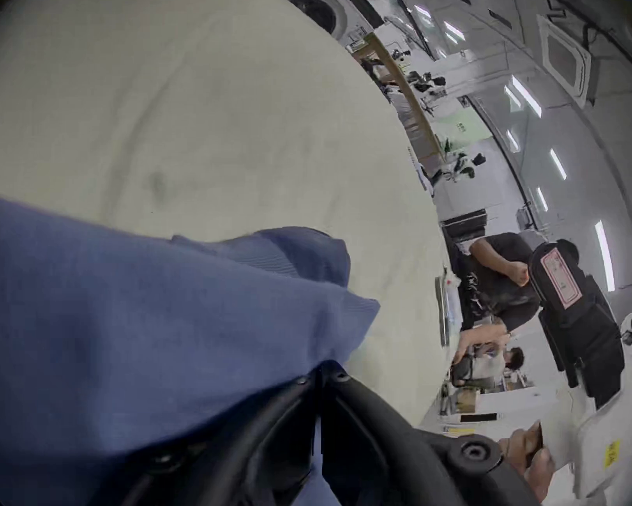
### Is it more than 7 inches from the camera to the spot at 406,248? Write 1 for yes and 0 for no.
1

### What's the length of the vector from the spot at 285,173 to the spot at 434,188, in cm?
~474.1 centimetres

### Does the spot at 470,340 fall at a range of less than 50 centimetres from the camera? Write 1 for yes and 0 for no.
0

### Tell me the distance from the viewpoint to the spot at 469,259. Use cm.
The spot at 469,259 sits about 98.6 centimetres away.

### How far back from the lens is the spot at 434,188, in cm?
I'd say 401.3 centimetres.

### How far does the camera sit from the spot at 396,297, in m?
0.252 metres or so.

